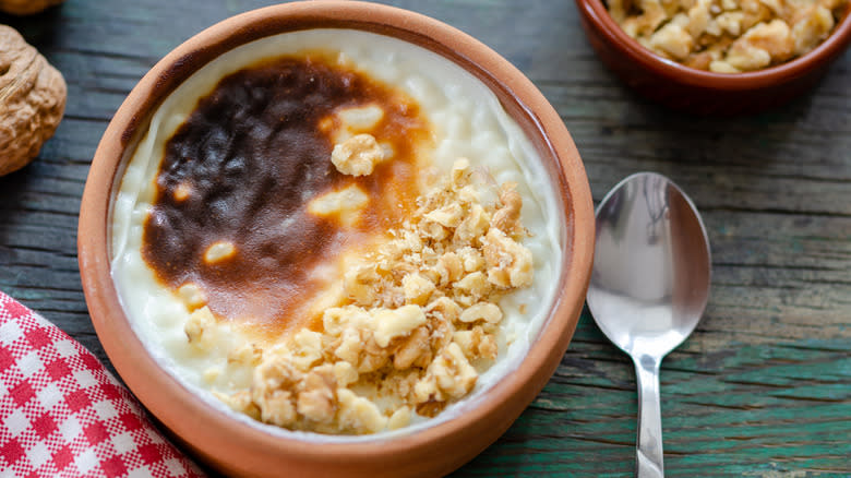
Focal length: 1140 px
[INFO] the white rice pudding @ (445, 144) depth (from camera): 0.258 meters
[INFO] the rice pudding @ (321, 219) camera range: 0.253 meters
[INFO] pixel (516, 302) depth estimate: 0.244 meters
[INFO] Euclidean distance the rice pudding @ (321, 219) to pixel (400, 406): 0.047 meters
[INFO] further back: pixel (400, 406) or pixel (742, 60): pixel (742, 60)
